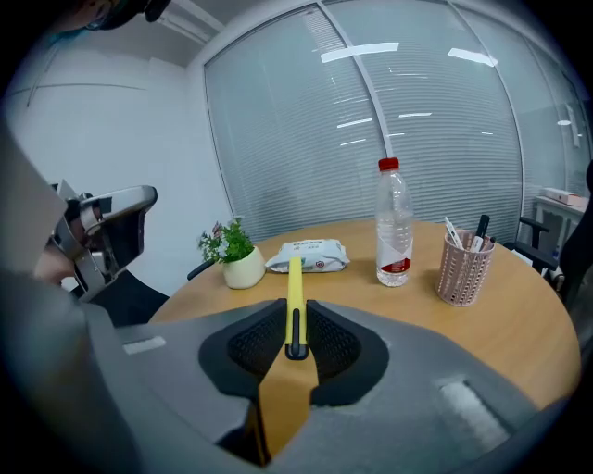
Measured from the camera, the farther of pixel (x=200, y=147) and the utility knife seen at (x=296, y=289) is pixel (x=200, y=147).
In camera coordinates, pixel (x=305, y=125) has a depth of 636 mm.
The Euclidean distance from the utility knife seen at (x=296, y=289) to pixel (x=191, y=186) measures 1215 mm.
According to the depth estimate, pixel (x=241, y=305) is 278 mm from the camera.
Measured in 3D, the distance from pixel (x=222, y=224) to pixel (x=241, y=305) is 911 mm.
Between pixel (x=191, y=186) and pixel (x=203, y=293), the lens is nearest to pixel (x=203, y=293).
